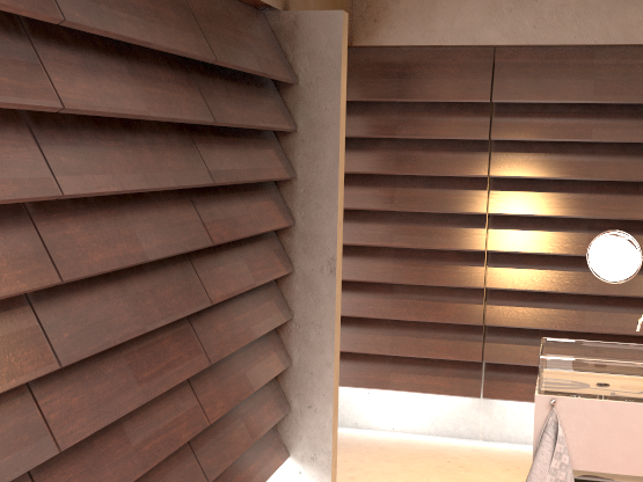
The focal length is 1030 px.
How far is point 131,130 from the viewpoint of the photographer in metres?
2.76

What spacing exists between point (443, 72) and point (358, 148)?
1.94ft

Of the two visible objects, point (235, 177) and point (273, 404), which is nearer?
point (235, 177)

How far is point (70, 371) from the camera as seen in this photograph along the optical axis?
2463mm

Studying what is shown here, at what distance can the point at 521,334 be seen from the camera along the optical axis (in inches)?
209

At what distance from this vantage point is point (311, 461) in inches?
166

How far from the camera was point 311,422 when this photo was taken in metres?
4.20

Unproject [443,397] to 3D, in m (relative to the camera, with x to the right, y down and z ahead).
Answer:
(0.65, 0.84, 5.54)

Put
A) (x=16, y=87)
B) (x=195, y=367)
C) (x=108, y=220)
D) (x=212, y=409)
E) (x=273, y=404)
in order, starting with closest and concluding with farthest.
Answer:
(x=16, y=87), (x=108, y=220), (x=195, y=367), (x=212, y=409), (x=273, y=404)

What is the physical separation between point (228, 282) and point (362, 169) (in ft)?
6.82

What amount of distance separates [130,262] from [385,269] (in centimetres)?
294

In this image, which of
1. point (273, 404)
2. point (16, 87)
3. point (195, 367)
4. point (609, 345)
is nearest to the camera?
point (16, 87)

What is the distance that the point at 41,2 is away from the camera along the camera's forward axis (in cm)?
211

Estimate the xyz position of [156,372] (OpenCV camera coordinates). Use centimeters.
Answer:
(-46, 37, 287)

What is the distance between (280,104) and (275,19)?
0.36m

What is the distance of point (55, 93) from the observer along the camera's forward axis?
7.21 ft

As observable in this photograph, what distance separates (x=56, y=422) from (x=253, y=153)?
63.6 inches

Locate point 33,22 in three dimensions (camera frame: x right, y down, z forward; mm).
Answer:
(-648, -490, 2271)

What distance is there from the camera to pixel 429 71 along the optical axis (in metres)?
5.32

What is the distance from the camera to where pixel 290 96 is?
13.5 ft

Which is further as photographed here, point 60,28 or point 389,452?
point 389,452

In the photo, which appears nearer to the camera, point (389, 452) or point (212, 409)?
point (212, 409)

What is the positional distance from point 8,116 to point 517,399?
145 inches
